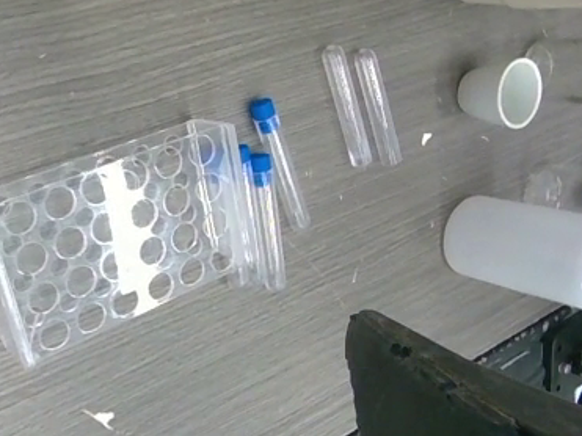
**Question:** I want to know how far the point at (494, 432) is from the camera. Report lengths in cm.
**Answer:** 9.0 centimetres

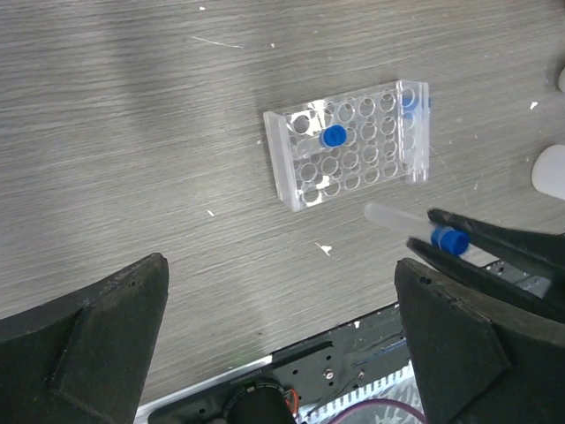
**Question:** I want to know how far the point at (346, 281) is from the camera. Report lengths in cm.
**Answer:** 39.7 centimetres

